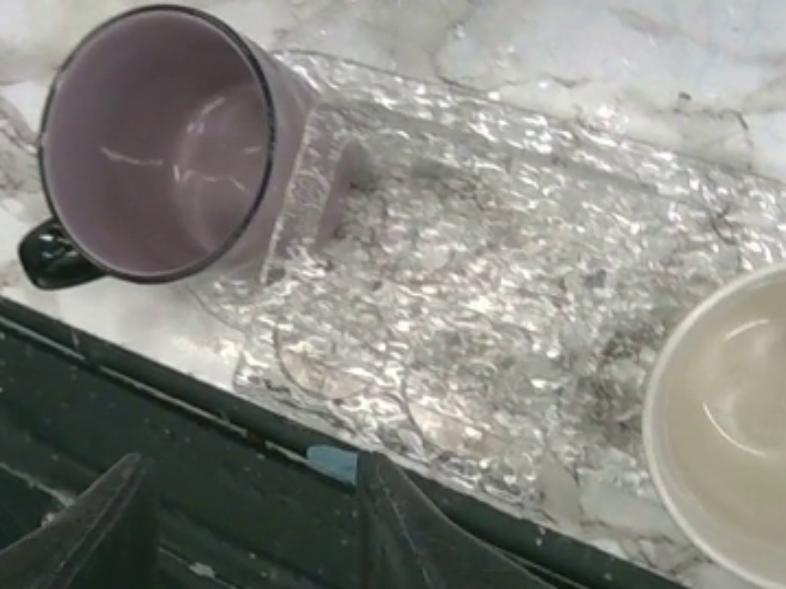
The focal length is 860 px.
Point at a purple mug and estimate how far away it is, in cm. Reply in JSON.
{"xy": [174, 125], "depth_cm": 34.5}
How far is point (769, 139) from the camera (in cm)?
28.6
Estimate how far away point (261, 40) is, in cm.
35.6
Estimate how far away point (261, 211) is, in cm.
26.5
